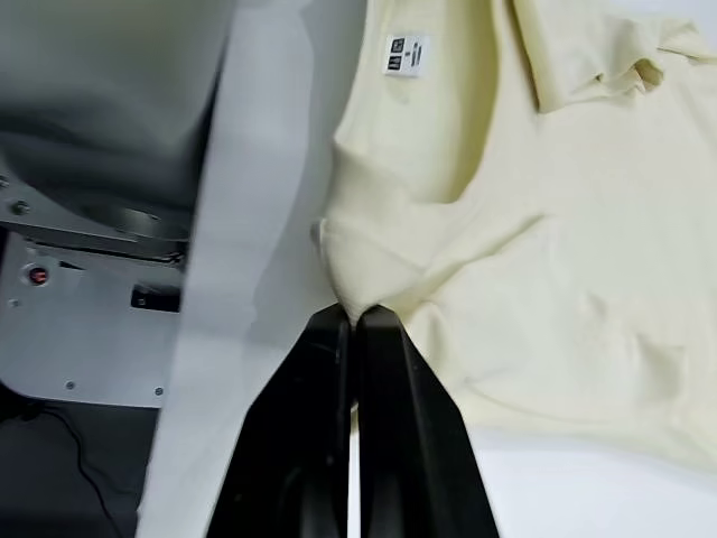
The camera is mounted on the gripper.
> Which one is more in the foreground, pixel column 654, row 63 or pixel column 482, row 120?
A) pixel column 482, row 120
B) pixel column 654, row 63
A
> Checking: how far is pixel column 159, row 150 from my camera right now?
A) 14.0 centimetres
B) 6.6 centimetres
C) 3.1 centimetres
A
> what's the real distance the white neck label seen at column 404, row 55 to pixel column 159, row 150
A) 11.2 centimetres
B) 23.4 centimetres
A
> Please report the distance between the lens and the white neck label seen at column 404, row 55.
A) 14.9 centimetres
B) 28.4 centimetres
A
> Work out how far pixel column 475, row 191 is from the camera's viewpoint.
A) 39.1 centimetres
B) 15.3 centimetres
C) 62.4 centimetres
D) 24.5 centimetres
B
